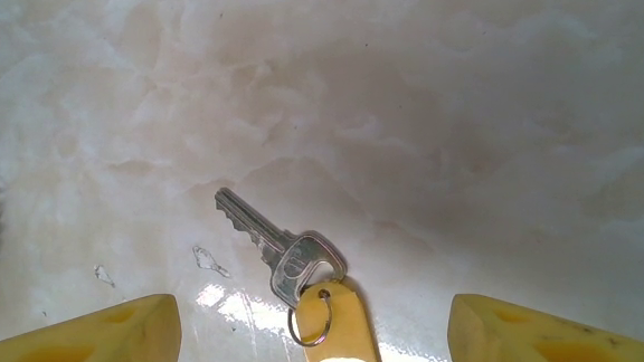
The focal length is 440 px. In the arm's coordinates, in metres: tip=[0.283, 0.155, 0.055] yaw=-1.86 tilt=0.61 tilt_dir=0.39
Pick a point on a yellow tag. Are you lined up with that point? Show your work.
Yellow tag: pixel (340, 352)
Spot straight below the gripper: (373, 266)
Offset right in the image ≈ -0.009 m
Offset up in the image ≈ -0.027 m
Image right, in the arm's axes = (cos(yaw), sin(yaw)) = (cos(-1.86), sin(-1.86)) = (-0.285, -0.958)
Image up, in the arm's axes = (-sin(yaw), cos(yaw)) = (0.958, -0.285)
Move = offset right × image right + offset up × image up = -0.009 × (-0.285, -0.958) + (-0.027) × (0.958, -0.285) = (-0.023, 0.016) m
Target = tip + move = (0.283, 0.155) + (-0.023, 0.016) = (0.260, 0.171) m
Length of the move = √((-0.023)² + 0.016²) = 0.028 m
Lined up (within 0.02 m)? 0.028 ≥ 0.02, so no
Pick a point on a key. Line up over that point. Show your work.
Key: pixel (278, 246)
Spot straight below the gripper: (373, 266)
Offset right in the image ≈ -0.032 m
Offset up in the image ≈ 0.004 m
Image right, in the arm's axes = (cos(yaw), sin(yaw)) = (cos(-1.86), sin(-1.86)) = (-0.285, -0.958)
Image up, in the arm's axes = (-sin(yaw), cos(yaw)) = (0.958, -0.285)
Move = offset right × image right + offset up × image up = -0.032 × (-0.285, -0.958) + 0.004 × (0.958, -0.285) = (0.013, 0.030) m
Target = tip + move = (0.283, 0.155) + (0.013, 0.030) = (0.296, 0.185) m
Length of the move = √(0.013² + 0.030²) = 0.033 m
Already lined up (within 0.02 m)? 0.033 ≥ 0.02, so no
